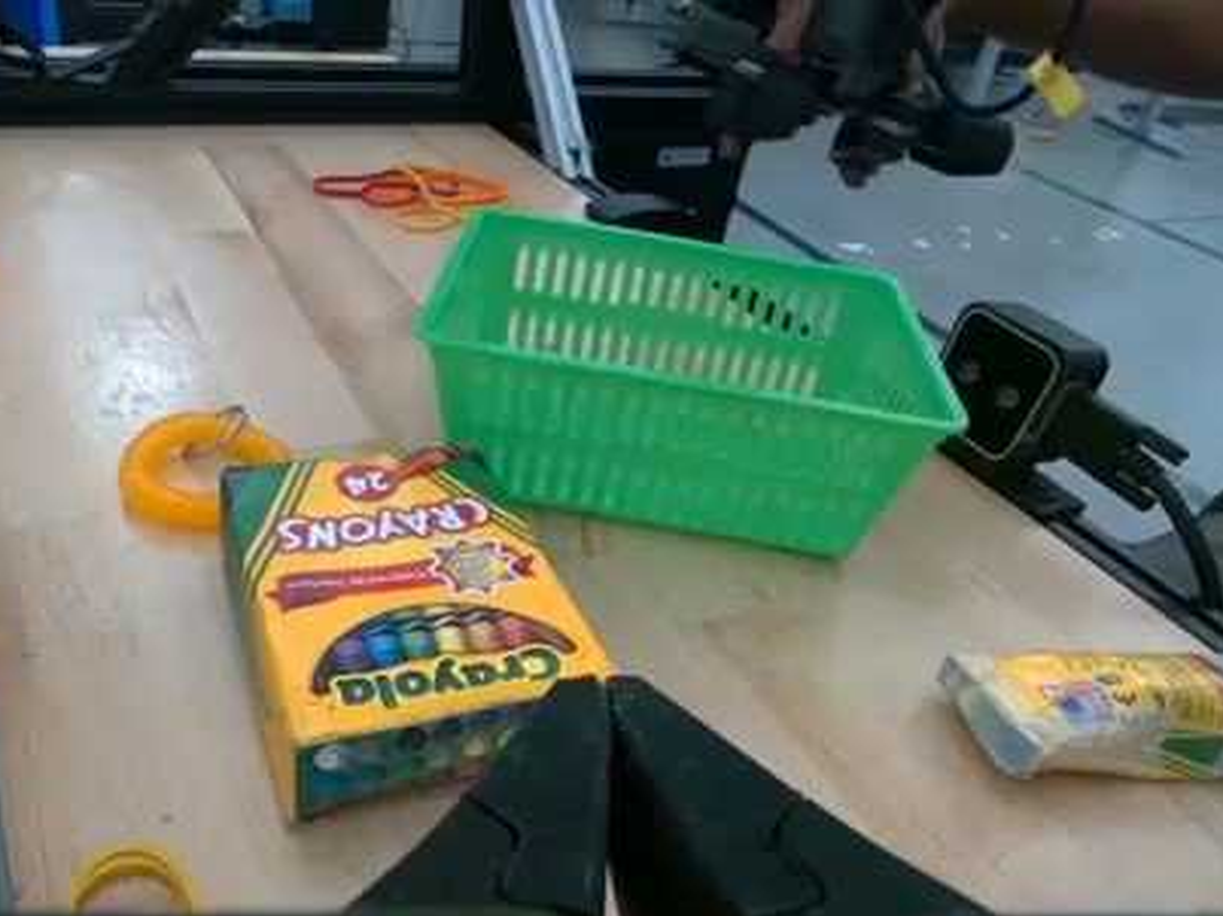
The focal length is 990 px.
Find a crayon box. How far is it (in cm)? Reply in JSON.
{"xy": [403, 625], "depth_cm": 22.0}
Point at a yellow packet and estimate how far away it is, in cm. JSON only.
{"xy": [1148, 707], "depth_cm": 23.7}
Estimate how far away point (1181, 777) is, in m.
0.25
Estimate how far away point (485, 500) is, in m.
0.26
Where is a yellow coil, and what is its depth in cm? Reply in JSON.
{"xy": [184, 467], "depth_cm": 30.1}
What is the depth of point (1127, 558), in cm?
32.7
